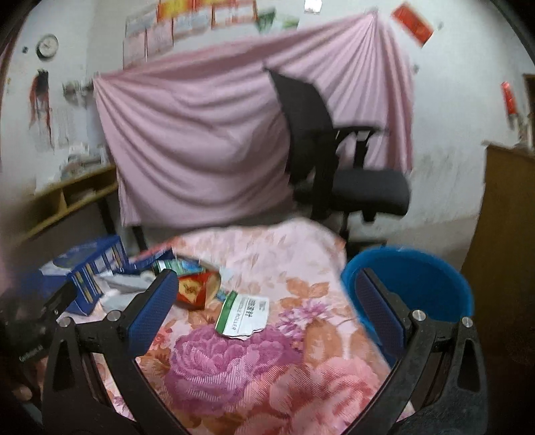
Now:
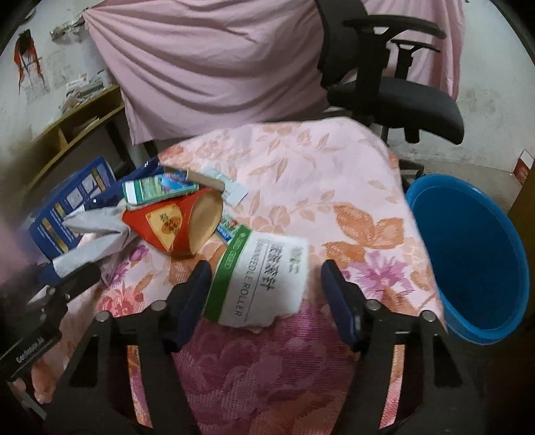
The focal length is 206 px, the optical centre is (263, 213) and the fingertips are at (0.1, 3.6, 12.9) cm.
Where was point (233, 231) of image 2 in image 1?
[226, 295]
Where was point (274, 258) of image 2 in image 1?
[251, 305]
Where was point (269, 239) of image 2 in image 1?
[248, 297]
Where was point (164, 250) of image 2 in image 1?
[187, 304]
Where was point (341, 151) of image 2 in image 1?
[293, 245]
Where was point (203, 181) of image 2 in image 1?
[206, 266]
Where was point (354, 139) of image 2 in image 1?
[303, 237]
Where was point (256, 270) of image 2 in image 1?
[241, 310]
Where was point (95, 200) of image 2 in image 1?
[122, 269]
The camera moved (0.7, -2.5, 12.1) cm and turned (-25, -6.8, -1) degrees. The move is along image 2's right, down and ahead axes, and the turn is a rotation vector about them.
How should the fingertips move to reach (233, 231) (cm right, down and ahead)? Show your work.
Match in image 1: (226, 295)
Lens distortion: too large to triangulate
Depth by eye ≈ 16.2 cm
Right of the camera = (x - centre x) × depth / focal length = (233 - 263) × 16.2 / 206 = -2.4 cm
Down from the camera = (y - centre y) × depth / focal length = (231 - 213) × 16.2 / 206 = 1.4 cm
From the fingertips = (right, down, depth) - fingertips = (-2.4, 1.4, 16.2) - (0.1, 3.6, 12.9) = (-2.5, -2.2, 3.3) cm
Between the fingers? no
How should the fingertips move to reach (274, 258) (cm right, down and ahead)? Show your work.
Match in image 1: (251, 305)
Lens distortion: too large to triangulate
Depth by eye ≈ 12.4 cm
Right of the camera = (x - centre x) × depth / focal length = (274 - 263) × 12.4 / 206 = 0.7 cm
Down from the camera = (y - centre y) × depth / focal length = (258 - 213) × 12.4 / 206 = 2.7 cm
From the fingertips = (right, down, depth) - fingertips = (0.7, 2.7, 12.4) - (0.1, 3.6, 12.9) = (0.6, -0.9, -0.5) cm
Between the fingers? yes
